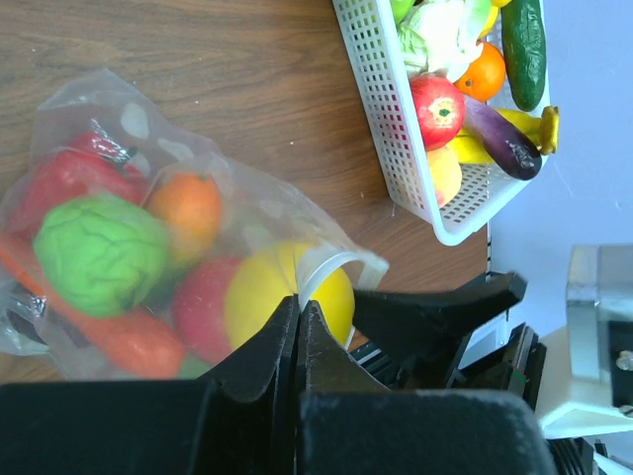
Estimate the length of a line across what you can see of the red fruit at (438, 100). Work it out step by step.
Actual size ≈ 6.8 cm
Endpoints: (432, 76), (448, 141)
Size in the image = √((448 - 432)² + (141 - 76)²) = 67 px
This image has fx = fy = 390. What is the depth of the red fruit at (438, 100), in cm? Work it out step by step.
Depth = focal length × actual size / size in the image = 390 × 6.8 / 67 = 39.6 cm
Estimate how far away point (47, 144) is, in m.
0.28
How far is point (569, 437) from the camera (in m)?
0.18
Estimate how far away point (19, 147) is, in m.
0.28
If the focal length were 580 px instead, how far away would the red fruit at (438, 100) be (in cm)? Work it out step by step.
Depth = focal length × actual size / size in the image = 580 × 6.8 / 67 = 58.9 cm
